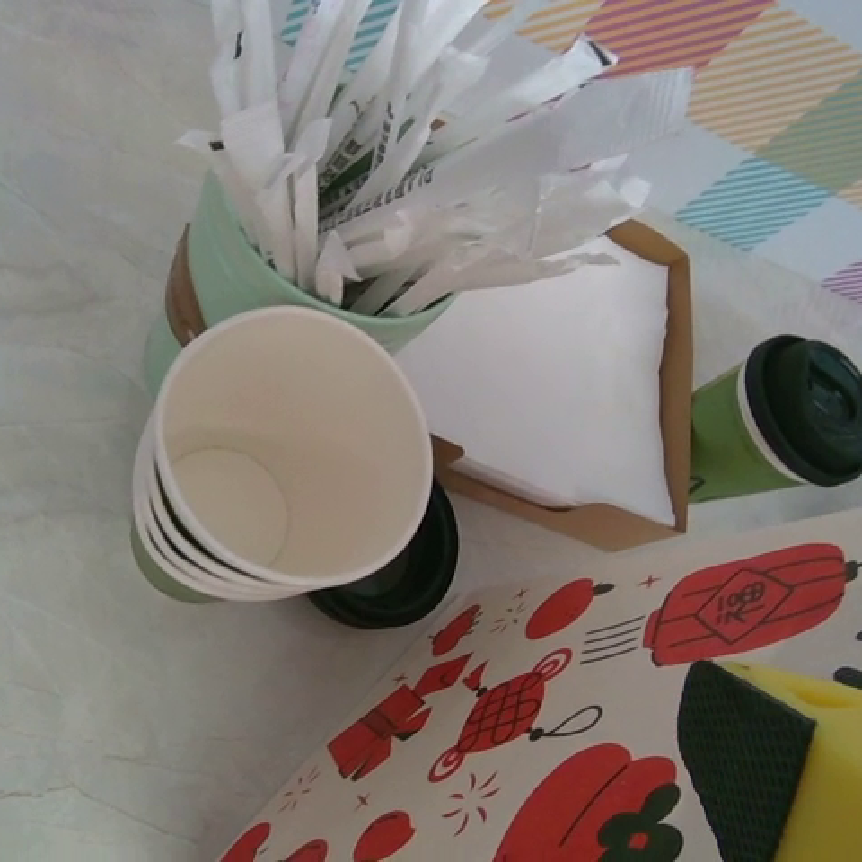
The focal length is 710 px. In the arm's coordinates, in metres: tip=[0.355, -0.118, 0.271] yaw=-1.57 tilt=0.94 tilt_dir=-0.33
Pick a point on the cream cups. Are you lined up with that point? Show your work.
Cream cups: at (277, 449)
Going straight down, the gripper lands at: (97, 728)
Error right in the picture: about 0.052 m
Error up in the picture: about 0.109 m
Picture right, in the arm's axes = (cos(yaw), sin(yaw)) = (cos(-1.57), sin(-1.57)) = (0.001, -1.000)
Picture up, in the arm's axes = (-sin(yaw), cos(yaw)) = (1.000, 0.001)
Move = error right * picture right + error up * picture up = 0.052 * (0.001, -1.000) + 0.109 * (1.000, 0.001) = (0.109, -0.052) m
Goal = tip + move = (0.355, -0.118) + (0.109, -0.052) = (0.464, -0.170) m
Length of the move = sqrt(0.109^2 + (-0.052)^2) = 0.121 m
Lined up (within 0.02 m)? 0.121 >= 0.02, so no
